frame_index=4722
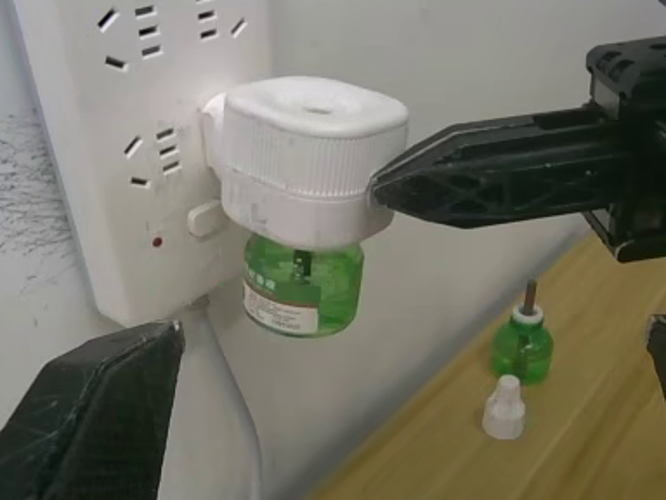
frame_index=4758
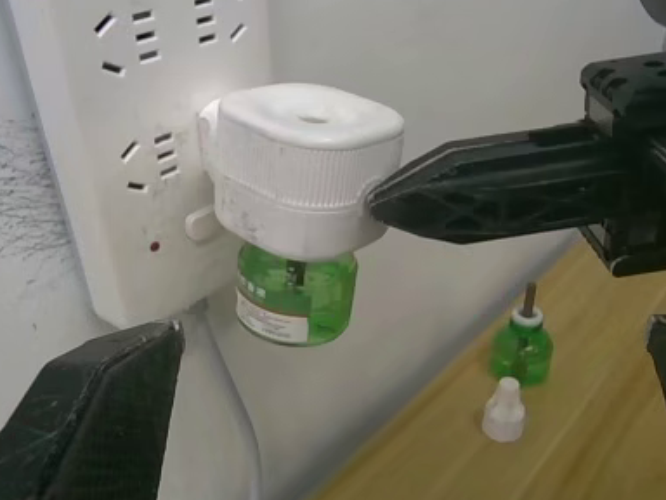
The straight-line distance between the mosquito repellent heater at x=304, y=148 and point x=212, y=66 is 6 centimeters.
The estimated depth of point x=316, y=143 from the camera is 19 centimeters.
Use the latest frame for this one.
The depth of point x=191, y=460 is 32 centimeters.
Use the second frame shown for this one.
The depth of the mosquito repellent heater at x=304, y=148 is 19 centimeters.
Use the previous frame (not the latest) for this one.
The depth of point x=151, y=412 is 9 centimeters.
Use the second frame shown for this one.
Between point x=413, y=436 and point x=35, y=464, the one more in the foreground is point x=35, y=464.
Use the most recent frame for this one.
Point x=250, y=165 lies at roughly 20 centimeters from the camera.
